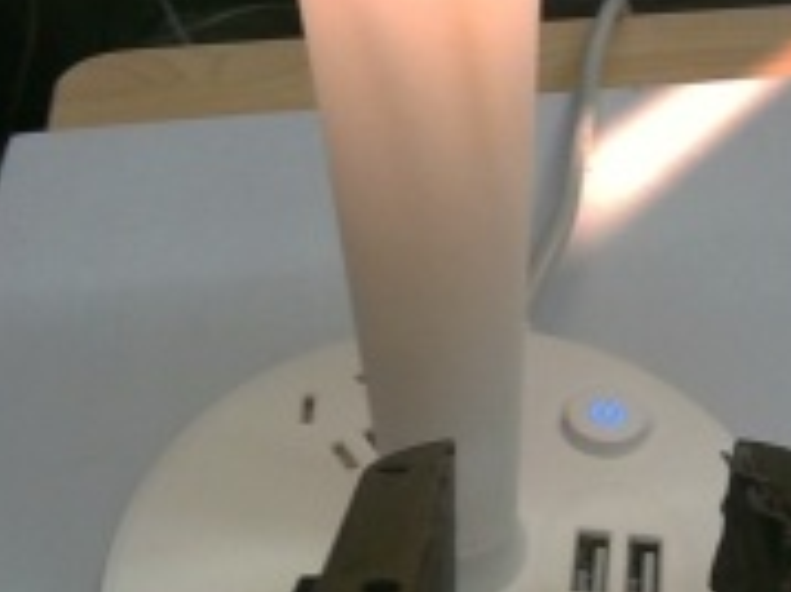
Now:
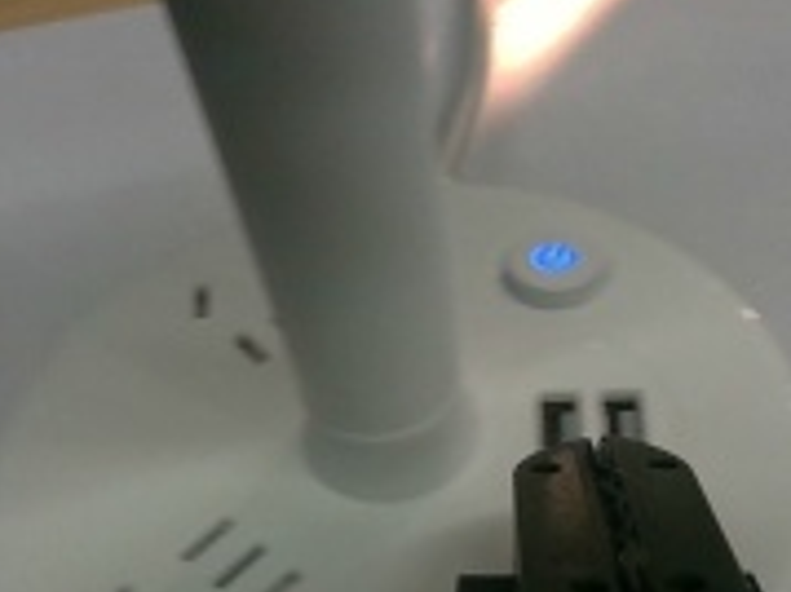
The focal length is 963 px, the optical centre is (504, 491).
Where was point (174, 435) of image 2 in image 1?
[275, 520]
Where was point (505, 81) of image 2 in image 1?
[587, 227]
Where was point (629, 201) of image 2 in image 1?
[681, 352]
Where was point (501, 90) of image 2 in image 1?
[582, 234]
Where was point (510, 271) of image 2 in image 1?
[568, 419]
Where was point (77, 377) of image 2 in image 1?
[201, 458]
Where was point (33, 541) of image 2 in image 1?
out of view
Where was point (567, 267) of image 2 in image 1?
[617, 422]
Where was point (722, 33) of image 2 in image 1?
[785, 208]
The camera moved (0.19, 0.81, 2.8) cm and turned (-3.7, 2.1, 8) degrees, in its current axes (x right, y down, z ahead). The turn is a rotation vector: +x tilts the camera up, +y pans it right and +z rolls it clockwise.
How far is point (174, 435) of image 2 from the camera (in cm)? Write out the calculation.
In image 1: (275, 520)
Lens distortion: small
Without the rotation = (275, 520) rotated by (3.7, -2.1, -8) degrees = (240, 492)
Parallax in x = 240 - 174 = 66 px
Pixels from centre = 240 - 504 = -264 px
Depth = (focal length × move right - pixels from centre × move ahead) / parallax = (963 × 0.19 - (-264) × 2.8) / 66 = (182.97 - (-739.2)) / 66 = 922.17 / 66 = 14.0 cm
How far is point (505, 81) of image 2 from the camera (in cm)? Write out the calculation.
In image 1: (587, 227)
Lens distortion: small
Without the rotation = (587, 227) rotated by (3.7, -2.1, -8) degrees = (510, 153)
Parallax in y = 153 - 81 = 72 px
Pixels from centre = 153 - 491 = -338 px
Depth = (focal length × move down - pixels from centre × move ahead) / parallax = (963 × 0.81 - (-338) × 2.8) / 72 = (780.03 - (-946.4)) / 72 = 1726.43 / 72 = 24.0 cm
